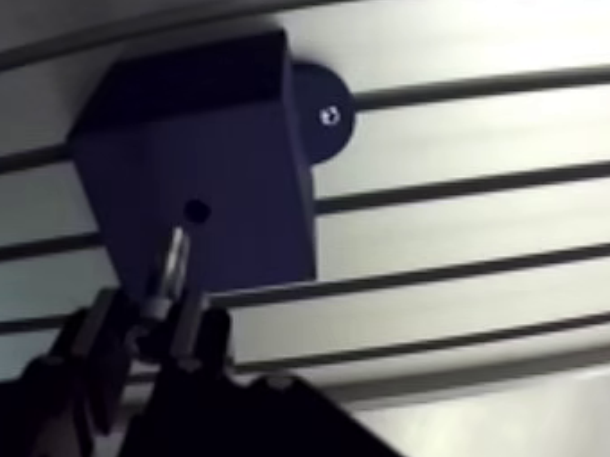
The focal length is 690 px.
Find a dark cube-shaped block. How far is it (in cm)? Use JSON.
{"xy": [185, 138], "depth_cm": 22.2}
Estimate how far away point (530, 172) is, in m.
0.313
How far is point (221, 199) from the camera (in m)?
0.235
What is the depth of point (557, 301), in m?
0.352
